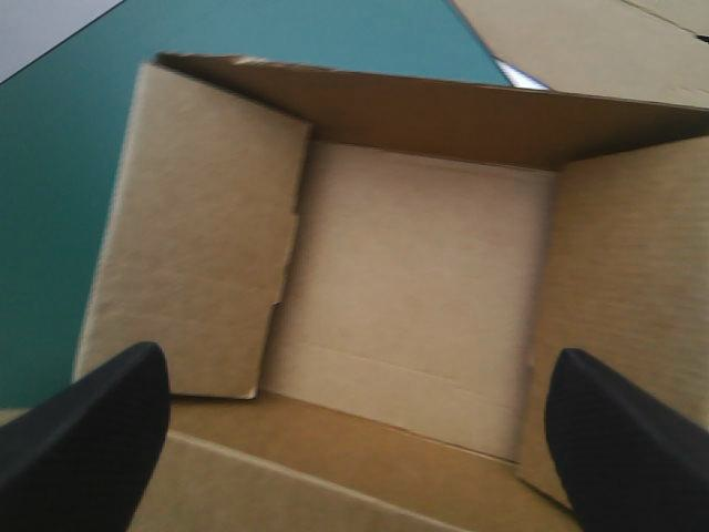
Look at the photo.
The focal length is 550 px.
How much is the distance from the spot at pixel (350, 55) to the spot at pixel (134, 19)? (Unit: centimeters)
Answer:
about 18.1 cm
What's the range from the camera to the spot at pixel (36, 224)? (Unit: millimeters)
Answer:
about 424 mm
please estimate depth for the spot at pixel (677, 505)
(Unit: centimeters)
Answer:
about 7.7 cm
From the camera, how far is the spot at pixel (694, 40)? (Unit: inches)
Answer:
about 13.5 in
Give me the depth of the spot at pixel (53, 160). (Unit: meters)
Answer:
about 0.436 m
